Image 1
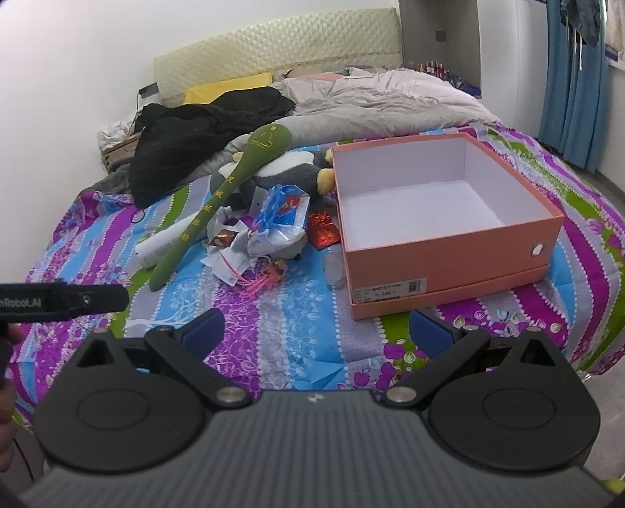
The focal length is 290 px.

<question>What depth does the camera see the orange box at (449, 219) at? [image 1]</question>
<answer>50.8 cm.</answer>
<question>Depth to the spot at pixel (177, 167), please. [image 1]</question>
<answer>75.8 cm.</answer>
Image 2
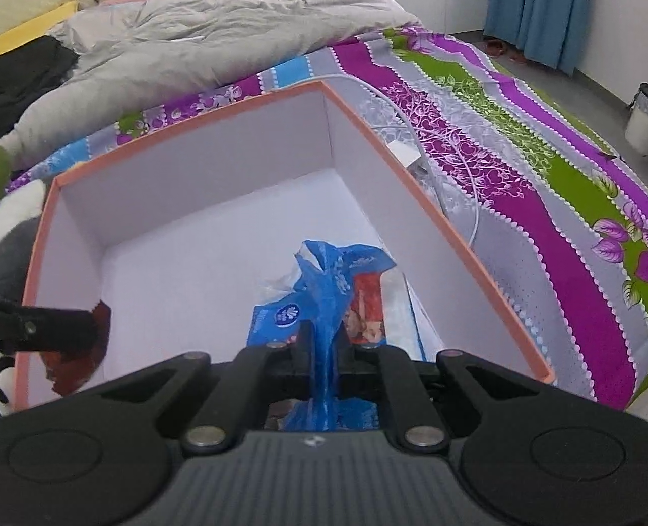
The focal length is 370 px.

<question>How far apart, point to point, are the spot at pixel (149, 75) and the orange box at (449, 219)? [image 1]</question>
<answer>230.2 cm.</answer>
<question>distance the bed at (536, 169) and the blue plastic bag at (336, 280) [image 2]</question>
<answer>38.9 cm.</answer>
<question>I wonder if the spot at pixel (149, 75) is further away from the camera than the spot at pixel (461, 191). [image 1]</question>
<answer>Yep.</answer>
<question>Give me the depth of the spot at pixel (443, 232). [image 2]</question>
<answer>22.6 cm.</answer>
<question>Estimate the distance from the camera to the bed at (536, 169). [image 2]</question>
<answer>40.4 cm.</answer>
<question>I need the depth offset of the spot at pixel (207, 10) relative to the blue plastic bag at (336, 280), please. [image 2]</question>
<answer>58.0 cm.</answer>
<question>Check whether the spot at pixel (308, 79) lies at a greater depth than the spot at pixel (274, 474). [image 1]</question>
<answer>Yep.</answer>
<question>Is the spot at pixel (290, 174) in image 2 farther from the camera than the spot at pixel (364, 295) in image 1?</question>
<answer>Yep.</answer>
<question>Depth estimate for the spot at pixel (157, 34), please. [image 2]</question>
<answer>65.6 cm.</answer>
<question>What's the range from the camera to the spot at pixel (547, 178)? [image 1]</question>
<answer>55.5 cm.</answer>
